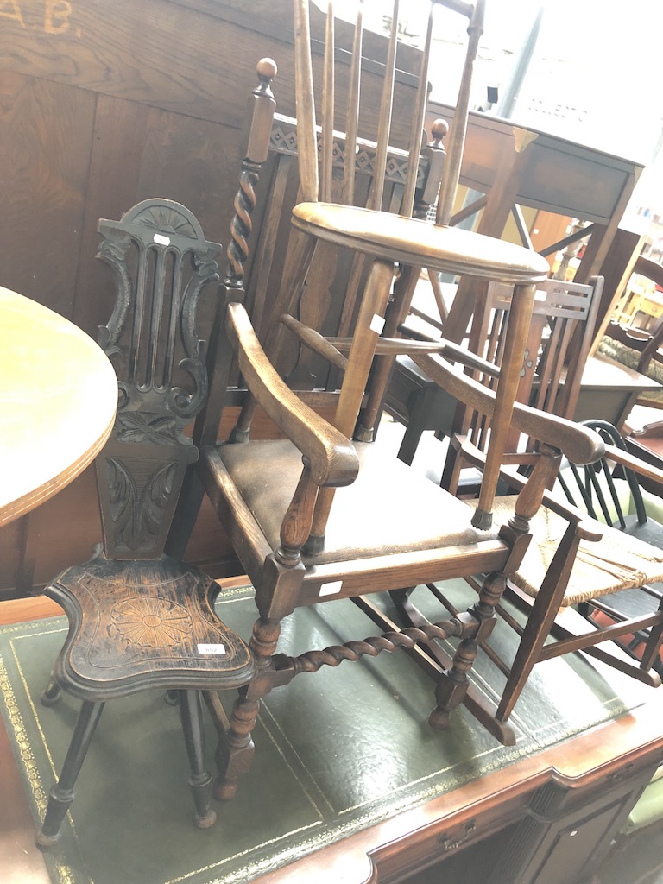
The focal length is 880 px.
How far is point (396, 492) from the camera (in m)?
1.65
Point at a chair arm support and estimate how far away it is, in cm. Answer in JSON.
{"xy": [522, 413], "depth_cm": 162.2}
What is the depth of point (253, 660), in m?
1.42
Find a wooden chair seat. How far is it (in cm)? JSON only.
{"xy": [346, 533], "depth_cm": 149.8}
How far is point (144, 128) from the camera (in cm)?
161.6
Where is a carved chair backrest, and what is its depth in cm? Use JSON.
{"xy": [151, 369], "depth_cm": 156.8}
